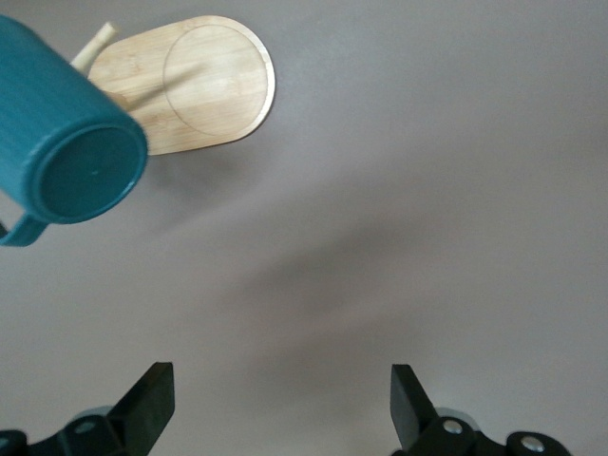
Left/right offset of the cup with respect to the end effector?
About 11.3cm left, I think.

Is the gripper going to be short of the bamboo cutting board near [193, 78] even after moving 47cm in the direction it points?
no

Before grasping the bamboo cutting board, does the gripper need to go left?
yes

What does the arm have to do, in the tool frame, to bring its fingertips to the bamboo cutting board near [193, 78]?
It's 12.0cm left, 21.5cm up and 27.5cm forward.

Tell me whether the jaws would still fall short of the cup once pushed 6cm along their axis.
no

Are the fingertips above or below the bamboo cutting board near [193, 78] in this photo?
The fingertips appear below the bamboo cutting board near [193, 78] in the photo.

